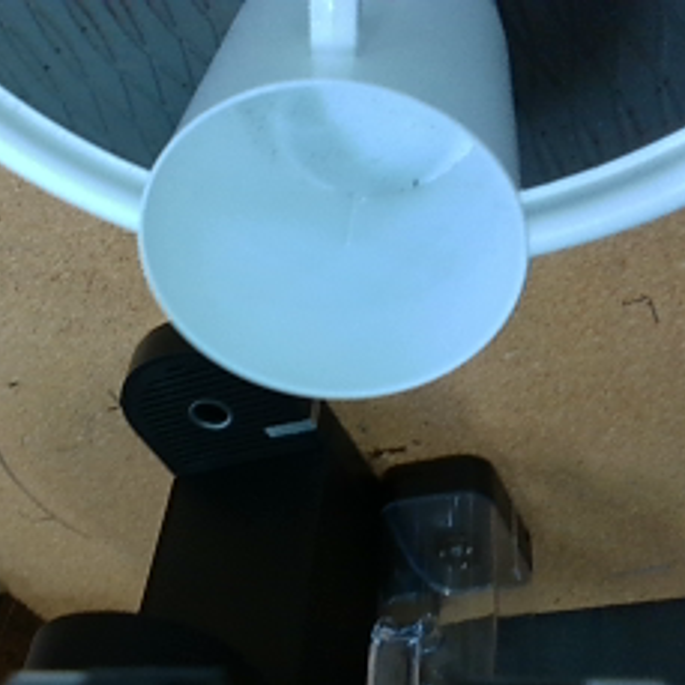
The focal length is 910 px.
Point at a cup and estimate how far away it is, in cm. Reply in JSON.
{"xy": [333, 231], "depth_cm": 23.0}
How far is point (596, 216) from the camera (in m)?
0.24
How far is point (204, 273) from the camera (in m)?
0.20
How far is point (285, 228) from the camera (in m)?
0.23
